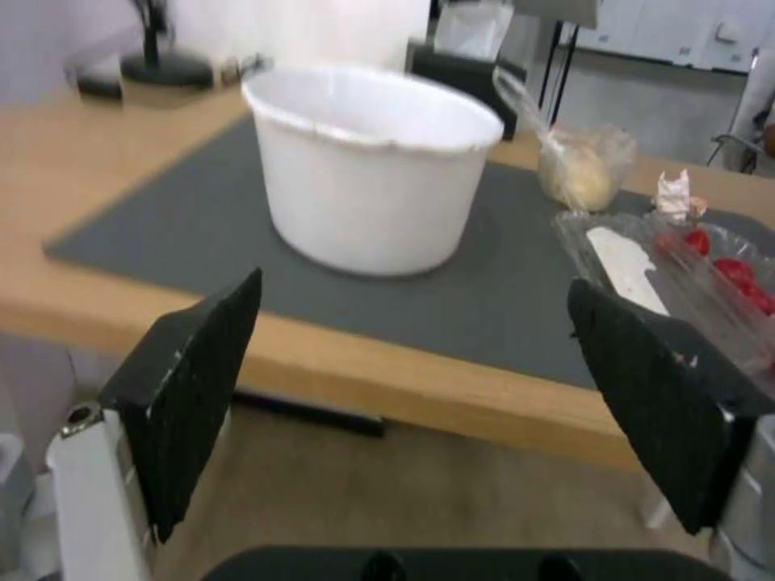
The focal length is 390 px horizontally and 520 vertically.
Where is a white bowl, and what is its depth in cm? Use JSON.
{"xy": [375, 154], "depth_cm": 26.8}
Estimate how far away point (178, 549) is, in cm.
82.4
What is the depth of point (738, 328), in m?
0.340
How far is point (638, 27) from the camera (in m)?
2.503
